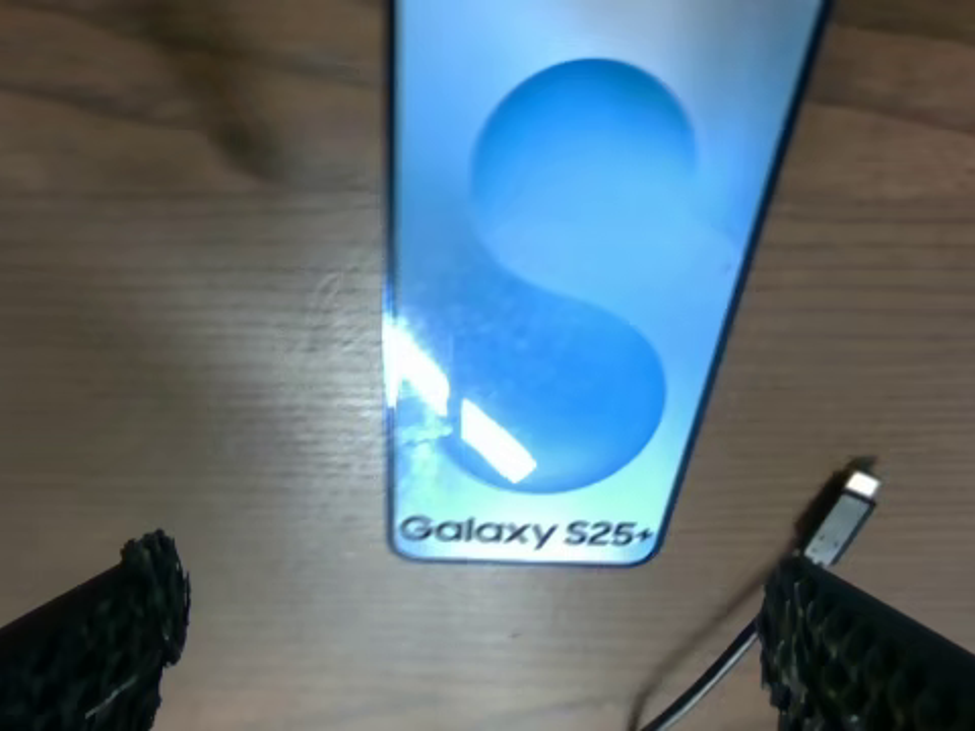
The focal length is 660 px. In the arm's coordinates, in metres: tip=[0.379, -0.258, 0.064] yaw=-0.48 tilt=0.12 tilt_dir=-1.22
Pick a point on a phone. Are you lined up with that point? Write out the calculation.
Phone: pixel (592, 112)
Where the gripper would land: (444, 371)
Offset right in the picture ≈ 0.027 m
Offset up in the picture ≈ 0.057 m
Picture right, in the arm's axes = (cos(yaw), sin(yaw)) = (cos(-0.48), sin(-0.48)) = (0.887, -0.462)
Picture up, in the arm's axes = (-sin(yaw), cos(yaw)) = (0.462, 0.887)
Move = offset right × picture right + offset up × picture up = 0.027 × (0.887, -0.462) + 0.057 × (0.462, 0.887) = (0.050, 0.038) m
Target = tip + move = (0.379, -0.258) + (0.050, 0.038) = (0.429, -0.220) m
Length of the move = √(0.050² + 0.038²) = 0.063 m
Lined up (within 0.02 m)? 0.063 ≥ 0.02, so no
